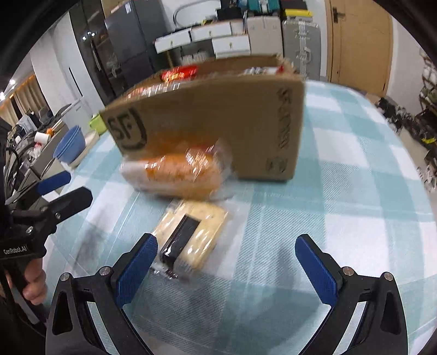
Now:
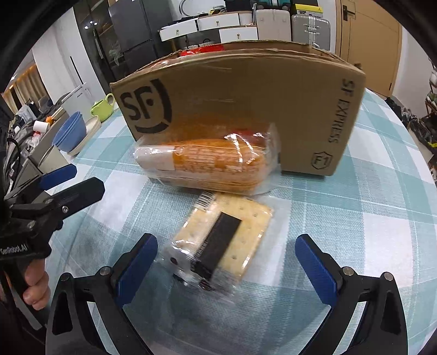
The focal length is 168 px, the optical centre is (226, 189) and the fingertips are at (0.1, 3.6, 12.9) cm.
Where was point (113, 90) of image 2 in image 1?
[101, 114]
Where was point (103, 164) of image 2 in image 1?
[99, 176]
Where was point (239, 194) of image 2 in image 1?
[200, 199]
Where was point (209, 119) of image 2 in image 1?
[175, 138]
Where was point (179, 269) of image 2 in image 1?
[154, 262]
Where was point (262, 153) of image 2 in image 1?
[212, 164]
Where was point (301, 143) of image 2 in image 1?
[251, 152]
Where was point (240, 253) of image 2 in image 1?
[196, 248]
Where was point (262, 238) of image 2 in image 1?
[217, 236]
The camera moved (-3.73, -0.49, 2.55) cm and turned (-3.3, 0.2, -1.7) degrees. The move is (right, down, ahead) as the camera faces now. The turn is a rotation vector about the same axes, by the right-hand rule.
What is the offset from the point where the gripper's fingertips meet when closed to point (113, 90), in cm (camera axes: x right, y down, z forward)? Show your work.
In image 1: (101, 114)
Lens distortion: too large to triangulate
Depth: about 11.3 cm
Right of the camera: about -10.9 cm
Down from the camera: about -9.6 cm
From the fingertips = (right, down, depth) - fingertips = (-10.9, -9.6, 11.3) - (0.1, 3.6, 12.9) = (-11.0, -13.2, -1.6) cm
Is that point where the fingertips would close? no
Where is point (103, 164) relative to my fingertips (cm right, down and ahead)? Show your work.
In image 1: (99, 176)
Lens distortion: too large to triangulate
Depth: about 23.9 cm
Right of the camera: about -22.0 cm
Down from the camera: about -4.5 cm
From the fingertips = (right, down, depth) - fingertips = (-22.0, -4.5, 23.9) - (0.1, 3.6, 12.9) = (-22.1, -8.1, 11.0) cm
Is that point where the fingertips would close? no
